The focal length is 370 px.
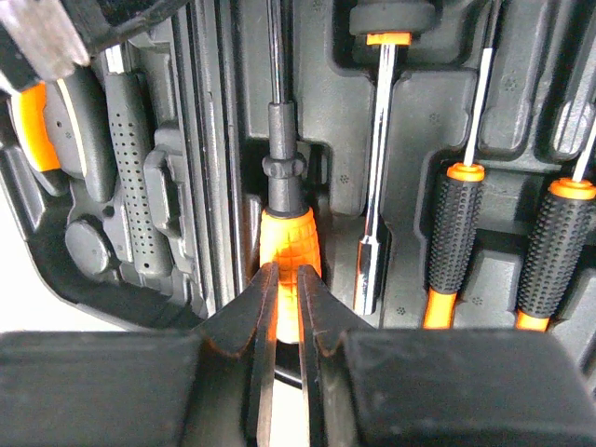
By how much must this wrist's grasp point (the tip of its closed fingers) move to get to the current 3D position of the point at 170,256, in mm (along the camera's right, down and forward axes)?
(-62, -3, 44)

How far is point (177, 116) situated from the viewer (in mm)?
170

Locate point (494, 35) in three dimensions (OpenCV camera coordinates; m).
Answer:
(0.056, -0.053, 0.100)

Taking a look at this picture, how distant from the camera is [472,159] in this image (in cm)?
11.3

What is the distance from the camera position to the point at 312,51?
4.61 inches

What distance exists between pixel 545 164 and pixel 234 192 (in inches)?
4.16

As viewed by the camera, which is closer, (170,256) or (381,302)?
(381,302)

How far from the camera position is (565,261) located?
0.107 meters

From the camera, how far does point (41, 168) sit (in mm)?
195

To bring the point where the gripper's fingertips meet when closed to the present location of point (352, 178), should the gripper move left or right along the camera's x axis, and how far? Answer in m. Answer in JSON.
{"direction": "right", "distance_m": 0.023}

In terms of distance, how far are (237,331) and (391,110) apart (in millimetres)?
81

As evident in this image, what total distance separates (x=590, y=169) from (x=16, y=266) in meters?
0.368

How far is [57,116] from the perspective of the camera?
18.4 centimetres

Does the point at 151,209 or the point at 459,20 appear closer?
the point at 459,20

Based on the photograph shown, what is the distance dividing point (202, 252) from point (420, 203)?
0.094 metres

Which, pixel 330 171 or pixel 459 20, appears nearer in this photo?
pixel 459 20

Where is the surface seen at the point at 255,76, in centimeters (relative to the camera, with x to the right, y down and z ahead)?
(-1.3, -5.3, 12.8)

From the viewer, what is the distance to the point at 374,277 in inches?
5.40

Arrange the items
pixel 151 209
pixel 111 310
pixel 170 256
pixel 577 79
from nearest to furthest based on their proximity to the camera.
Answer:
1. pixel 577 79
2. pixel 151 209
3. pixel 170 256
4. pixel 111 310

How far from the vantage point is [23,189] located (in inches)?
8.30

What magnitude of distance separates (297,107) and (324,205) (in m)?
0.038

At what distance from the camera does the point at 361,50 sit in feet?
0.391

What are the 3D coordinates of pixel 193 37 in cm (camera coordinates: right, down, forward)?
(-3.5, -6.7, 12.7)

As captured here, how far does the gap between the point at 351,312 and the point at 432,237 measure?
0.165ft

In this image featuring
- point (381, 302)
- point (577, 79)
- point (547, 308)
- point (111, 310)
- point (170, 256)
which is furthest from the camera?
point (111, 310)

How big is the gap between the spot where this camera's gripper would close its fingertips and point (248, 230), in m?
0.024

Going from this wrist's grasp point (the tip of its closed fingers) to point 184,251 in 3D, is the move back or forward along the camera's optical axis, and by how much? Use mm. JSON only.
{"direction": "forward", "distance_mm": 31}
